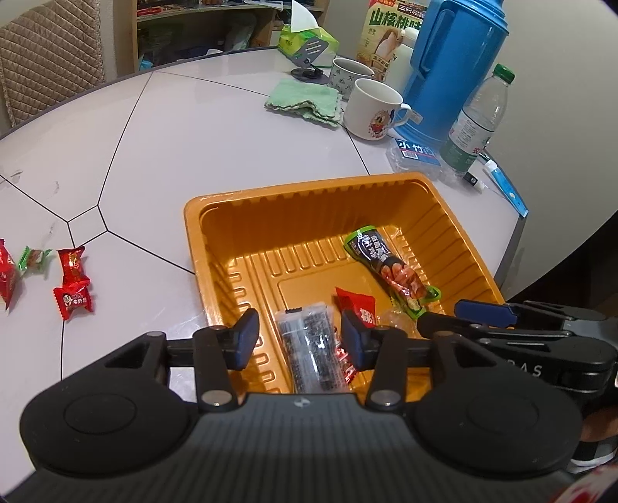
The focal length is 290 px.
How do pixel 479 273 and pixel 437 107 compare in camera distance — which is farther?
pixel 437 107

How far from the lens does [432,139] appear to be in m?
0.470

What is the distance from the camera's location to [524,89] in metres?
0.632

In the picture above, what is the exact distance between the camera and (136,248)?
262 mm

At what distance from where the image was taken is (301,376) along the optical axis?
0.209 m

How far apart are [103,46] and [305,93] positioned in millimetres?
1145

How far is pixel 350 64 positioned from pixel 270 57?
21.4 cm

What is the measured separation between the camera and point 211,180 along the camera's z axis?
1.095 feet

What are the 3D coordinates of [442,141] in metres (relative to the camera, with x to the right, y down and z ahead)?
(0.262, -0.193, 0.469)

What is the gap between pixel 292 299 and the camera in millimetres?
270

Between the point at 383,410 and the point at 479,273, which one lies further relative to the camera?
the point at 479,273

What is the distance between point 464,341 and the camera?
8.4 centimetres

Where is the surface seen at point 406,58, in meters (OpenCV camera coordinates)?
(0.209, -0.373, 0.461)

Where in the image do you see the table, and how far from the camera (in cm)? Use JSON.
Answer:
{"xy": [216, 128], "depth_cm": 39.3}

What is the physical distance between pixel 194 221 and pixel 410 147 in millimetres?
359

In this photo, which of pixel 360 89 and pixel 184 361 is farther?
pixel 360 89

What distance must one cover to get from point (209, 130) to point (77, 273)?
0.273 metres

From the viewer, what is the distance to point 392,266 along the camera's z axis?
28.1 cm
